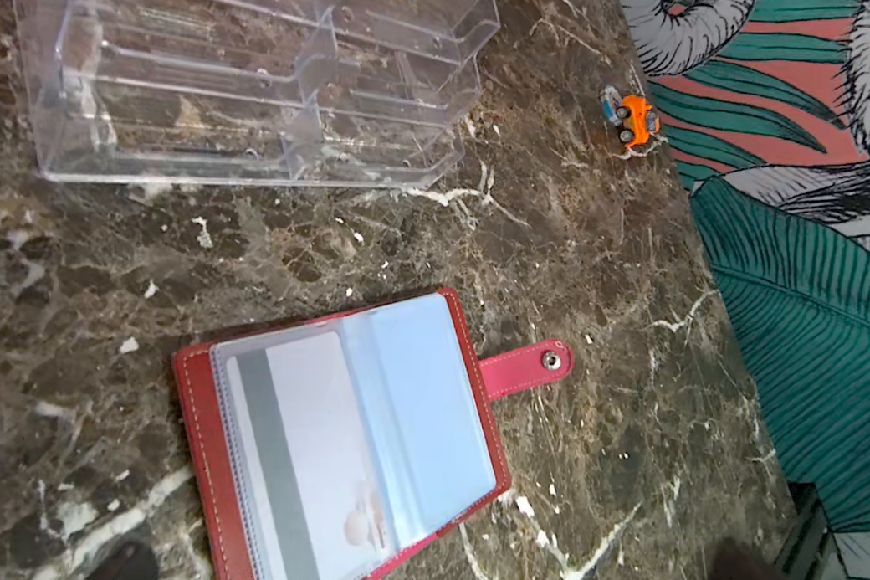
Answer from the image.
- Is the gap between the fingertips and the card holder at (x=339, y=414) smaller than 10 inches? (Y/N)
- Y
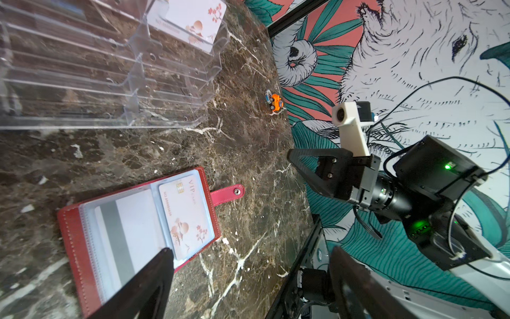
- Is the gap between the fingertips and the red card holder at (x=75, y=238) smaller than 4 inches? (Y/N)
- N
